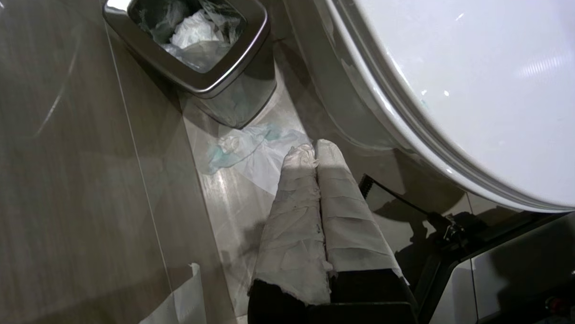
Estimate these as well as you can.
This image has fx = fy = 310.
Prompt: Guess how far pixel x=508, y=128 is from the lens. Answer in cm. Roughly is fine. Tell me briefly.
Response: Around 30 cm.

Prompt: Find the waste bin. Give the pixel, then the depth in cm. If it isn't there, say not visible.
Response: x=197, y=46, 54 cm

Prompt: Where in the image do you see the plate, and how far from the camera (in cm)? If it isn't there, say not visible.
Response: not visible

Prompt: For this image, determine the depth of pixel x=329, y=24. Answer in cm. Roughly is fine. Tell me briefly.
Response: Roughly 34 cm from the viewpoint.

